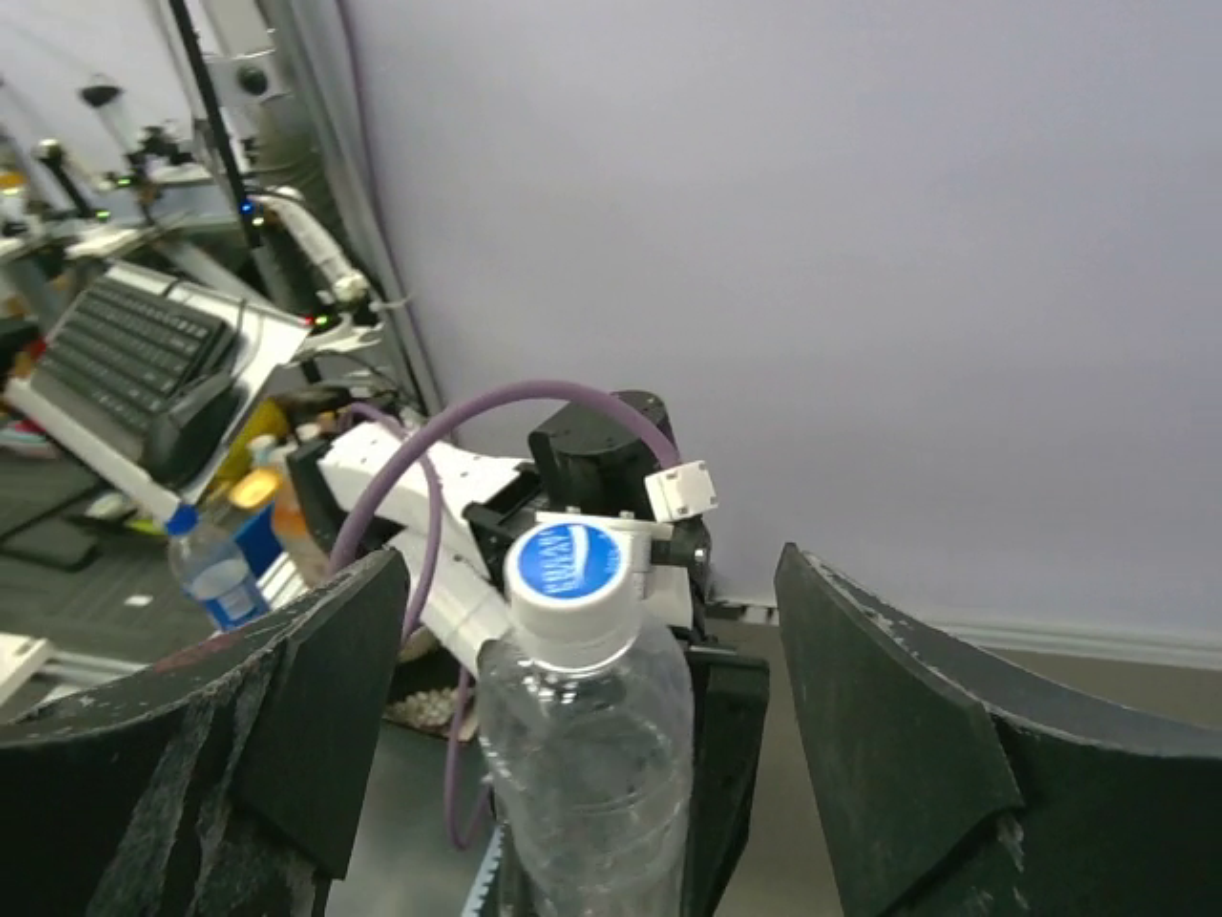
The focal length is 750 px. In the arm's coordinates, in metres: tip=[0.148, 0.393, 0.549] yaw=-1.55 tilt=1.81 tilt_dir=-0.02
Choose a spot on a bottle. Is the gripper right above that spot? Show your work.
Bottle: at (583, 702)
Where the gripper would land: (642, 805)
Offset right in the image ≈ -0.011 m
Offset up in the image ≈ 0.008 m
Image right, in the arm's axes = (cos(yaw), sin(yaw)) = (cos(-1.55), sin(-1.55)) = (0.021, -1.000)
Image up, in the arm's axes = (-sin(yaw), cos(yaw)) = (1.000, 0.021)
Move = offset right × image right + offset up × image up = -0.011 × (0.021, -1.000) + 0.008 × (1.000, 0.021) = (0.008, 0.011) m
Goal = tip + move = (0.148, 0.393) + (0.008, 0.011) = (0.156, 0.404) m
Distance to move = √(0.008² + 0.011²) = 0.014 m
Lined up (within 0.02 m)? 0.014 < 0.02, so yes
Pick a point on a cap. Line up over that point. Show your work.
Cap: at (575, 612)
Where the gripper would land: (642, 805)
Offset right in the image ≈ -0.008 m
Offset up in the image ≈ 0.009 m
Image right, in the arm's axes = (cos(yaw), sin(yaw)) = (cos(-1.55), sin(-1.55)) = (0.021, -1.000)
Image up, in the arm's axes = (-sin(yaw), cos(yaw)) = (1.000, 0.021)
Move = offset right × image right + offset up × image up = -0.008 × (0.021, -1.000) + 0.009 × (1.000, 0.021) = (0.009, 0.008) m
Goal = tip + move = (0.148, 0.393) + (0.009, 0.008) = (0.157, 0.401) m
Distance to move = √(0.009² + 0.008²) = 0.012 m
Lined up already (within 0.02 m)? 0.012 < 0.02, so yes
